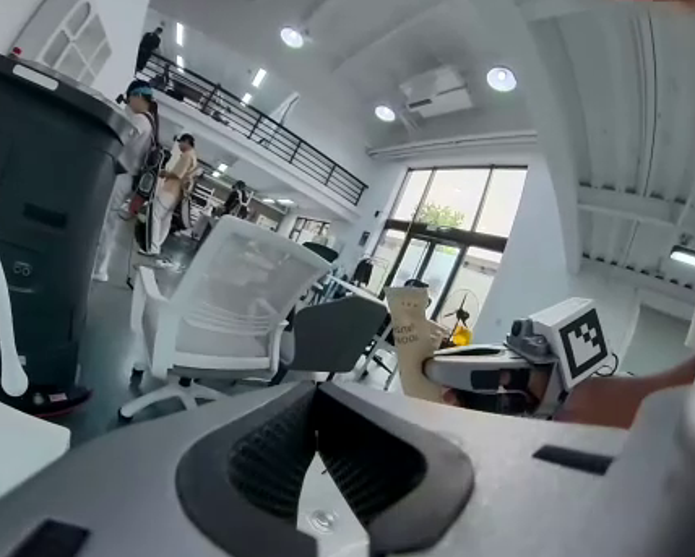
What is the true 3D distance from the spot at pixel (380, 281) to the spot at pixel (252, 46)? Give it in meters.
Somewhere around 6.216 m.

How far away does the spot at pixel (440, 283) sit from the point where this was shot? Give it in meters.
Its depth is about 5.156 m.

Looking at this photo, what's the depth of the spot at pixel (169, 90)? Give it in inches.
137.0 in or so.

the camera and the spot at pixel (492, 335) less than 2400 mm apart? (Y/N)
N

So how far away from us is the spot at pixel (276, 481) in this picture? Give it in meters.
Close to 0.073 m.

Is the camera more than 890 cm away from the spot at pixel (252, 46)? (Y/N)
N

